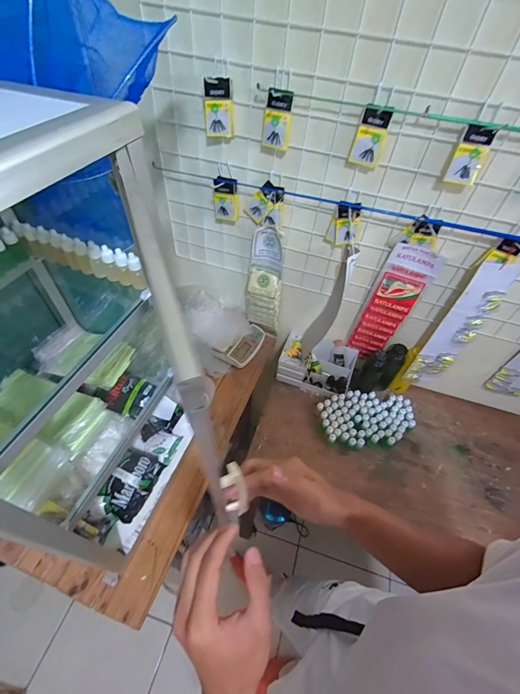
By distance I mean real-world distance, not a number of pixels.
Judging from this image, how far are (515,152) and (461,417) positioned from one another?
731 mm

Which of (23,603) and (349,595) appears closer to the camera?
(349,595)

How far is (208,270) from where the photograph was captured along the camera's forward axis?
95.9 cm

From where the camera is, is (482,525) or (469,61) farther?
(482,525)

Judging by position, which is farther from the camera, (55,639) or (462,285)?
(55,639)

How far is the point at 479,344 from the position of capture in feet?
2.750

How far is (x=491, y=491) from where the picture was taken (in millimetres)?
853

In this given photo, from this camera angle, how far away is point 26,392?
0.582 meters

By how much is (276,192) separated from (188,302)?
1.427ft

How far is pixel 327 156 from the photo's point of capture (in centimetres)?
65.2

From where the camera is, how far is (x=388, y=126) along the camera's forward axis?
22.91 inches

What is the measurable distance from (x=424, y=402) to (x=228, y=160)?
2.899ft

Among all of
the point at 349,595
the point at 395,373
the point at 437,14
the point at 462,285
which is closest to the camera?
the point at 437,14

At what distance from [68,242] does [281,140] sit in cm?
44.3

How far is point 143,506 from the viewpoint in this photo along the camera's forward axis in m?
0.665

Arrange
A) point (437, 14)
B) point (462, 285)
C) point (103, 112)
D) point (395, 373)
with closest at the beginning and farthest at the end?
1. point (103, 112)
2. point (437, 14)
3. point (462, 285)
4. point (395, 373)

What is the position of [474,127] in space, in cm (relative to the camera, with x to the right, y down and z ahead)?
(35.3, -36.2, 52.9)

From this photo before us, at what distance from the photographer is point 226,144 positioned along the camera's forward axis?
2.256 feet

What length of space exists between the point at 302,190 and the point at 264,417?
607 mm

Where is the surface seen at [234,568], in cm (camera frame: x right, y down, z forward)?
(-10.1, 88.4, 128.3)

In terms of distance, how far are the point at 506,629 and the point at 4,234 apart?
28.39 inches

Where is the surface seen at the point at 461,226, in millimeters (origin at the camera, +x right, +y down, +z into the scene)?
(395, -236, 631)

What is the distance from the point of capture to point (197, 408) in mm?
862
